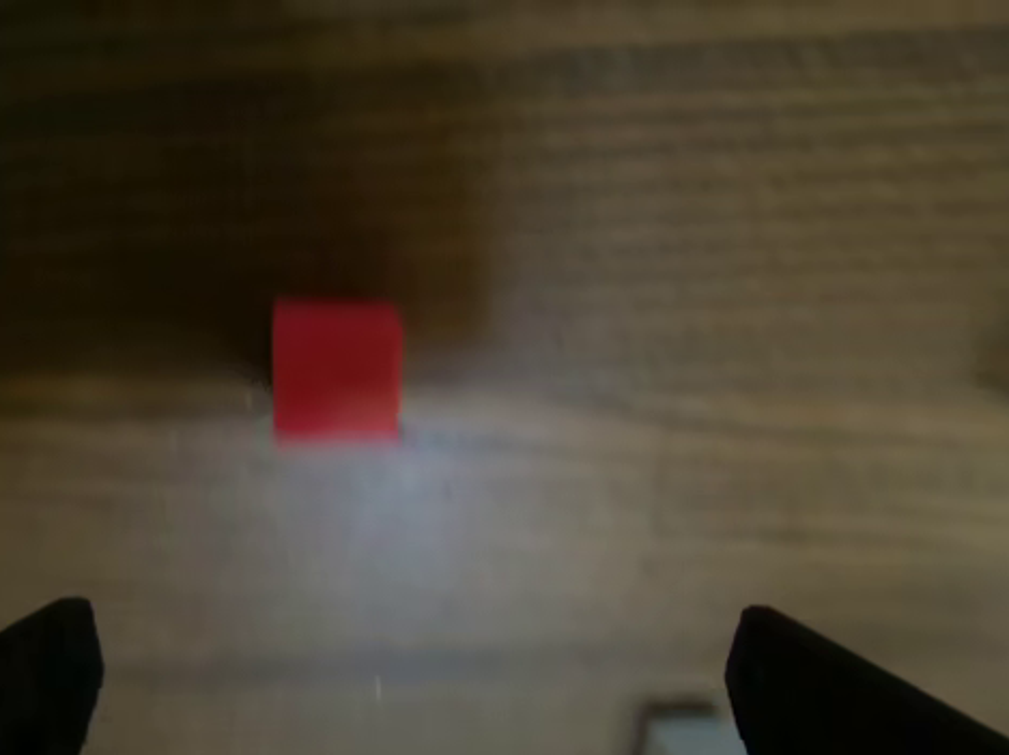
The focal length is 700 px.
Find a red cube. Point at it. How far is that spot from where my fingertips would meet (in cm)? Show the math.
Where the fingertips would meet: pixel (407, 645), depth ≈ 9.7 cm
Red cube: pixel (336, 336), depth ≈ 14.1 cm
Ahead = object depth - fingertip depth = 14.1 - 9.7 = 4.4 cm
Right of the fingertips ≈ -1.4 cm
Down from the fingertips ≈ -4.6 cm
Distance = √(ahead² + right² + down²) = √(4.4² + (-1.4)² + (-4.6)²) = 6.5 cm
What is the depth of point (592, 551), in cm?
19.4
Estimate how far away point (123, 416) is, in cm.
16.6
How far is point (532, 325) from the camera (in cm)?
17.7
